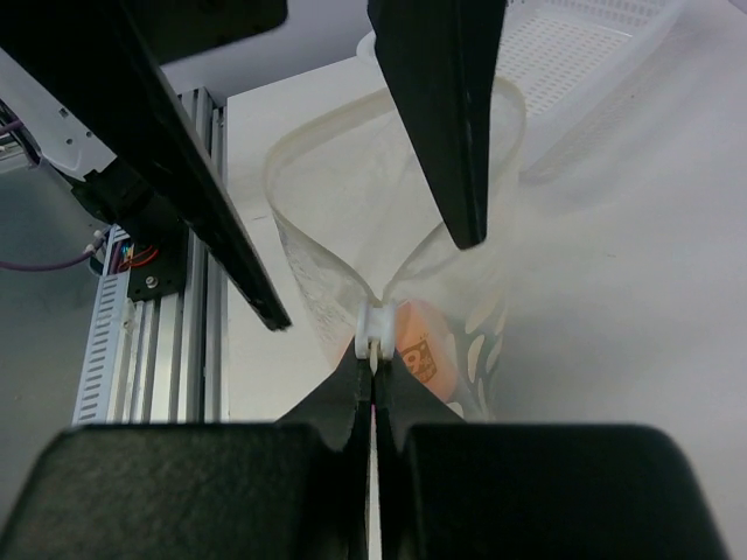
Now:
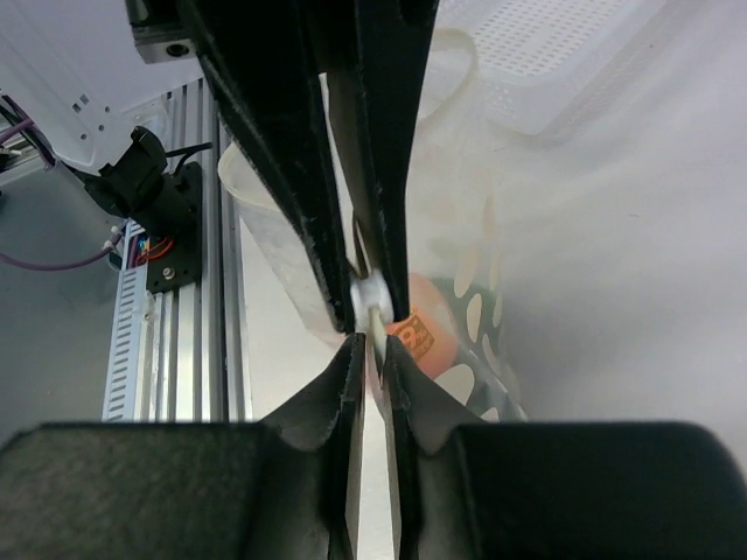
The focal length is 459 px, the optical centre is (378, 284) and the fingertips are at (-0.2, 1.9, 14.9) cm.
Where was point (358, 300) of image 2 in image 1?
[361, 328]
